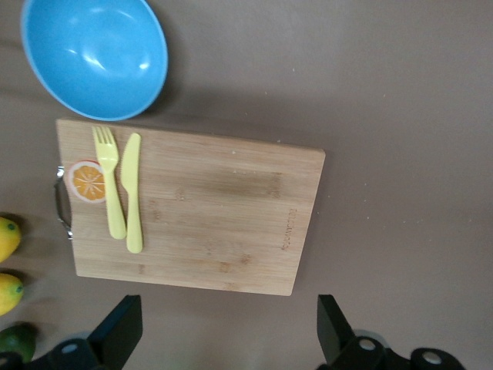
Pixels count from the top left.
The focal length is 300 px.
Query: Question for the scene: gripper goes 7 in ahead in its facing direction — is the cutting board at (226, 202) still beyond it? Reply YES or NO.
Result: YES.
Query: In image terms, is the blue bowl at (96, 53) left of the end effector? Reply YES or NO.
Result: YES.
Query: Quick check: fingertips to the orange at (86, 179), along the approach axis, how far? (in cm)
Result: 21.9 cm.
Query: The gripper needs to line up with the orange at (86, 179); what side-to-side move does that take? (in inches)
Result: 7.8 in to the left.
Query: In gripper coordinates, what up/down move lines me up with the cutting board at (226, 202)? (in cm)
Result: 2.3 cm up.
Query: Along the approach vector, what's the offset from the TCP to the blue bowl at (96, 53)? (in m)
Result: 0.176 m.
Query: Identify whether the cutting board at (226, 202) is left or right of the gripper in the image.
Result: Left.
